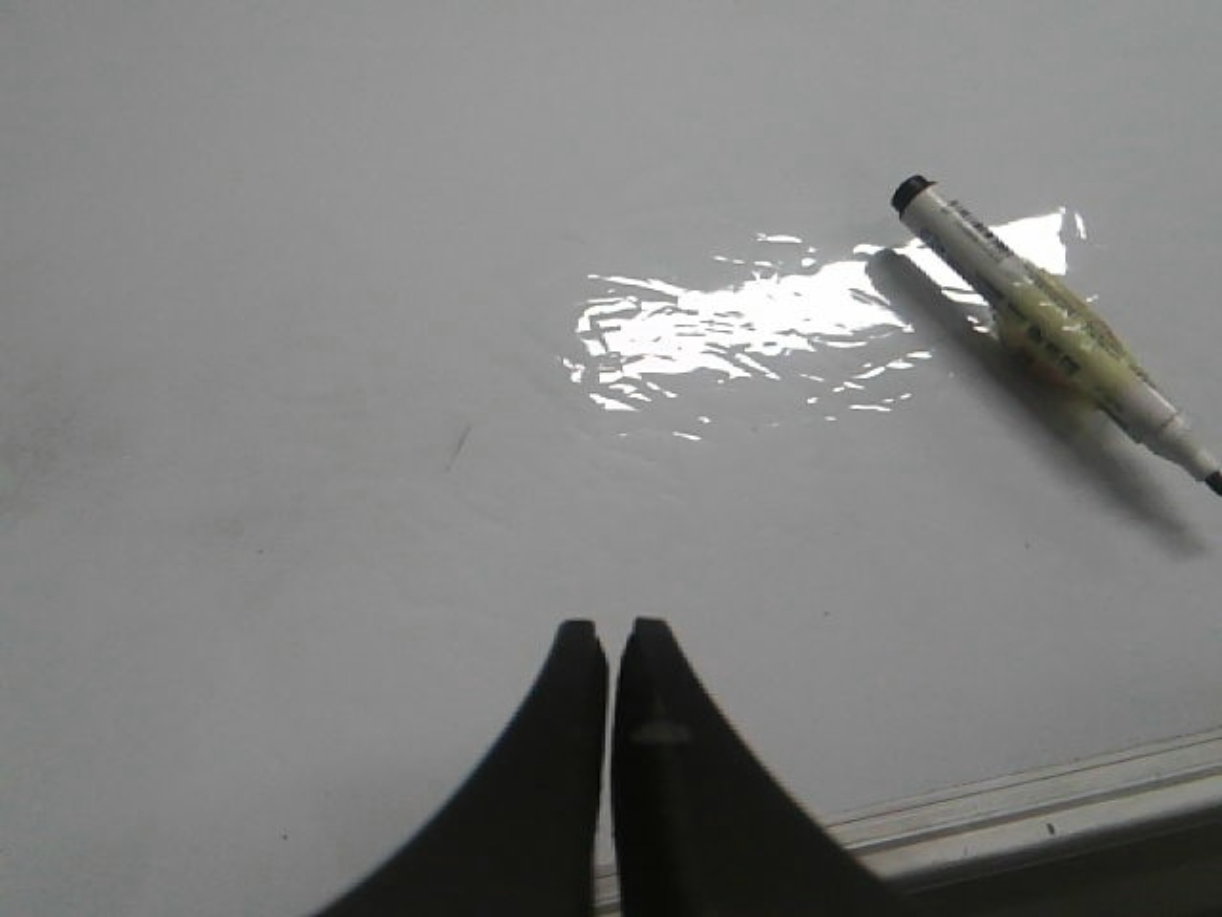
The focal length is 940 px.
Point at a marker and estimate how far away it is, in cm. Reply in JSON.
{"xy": [1045, 323], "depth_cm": 27.2}
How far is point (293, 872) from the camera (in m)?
0.237
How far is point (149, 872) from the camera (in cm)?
23.9
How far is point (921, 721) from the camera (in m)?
0.244
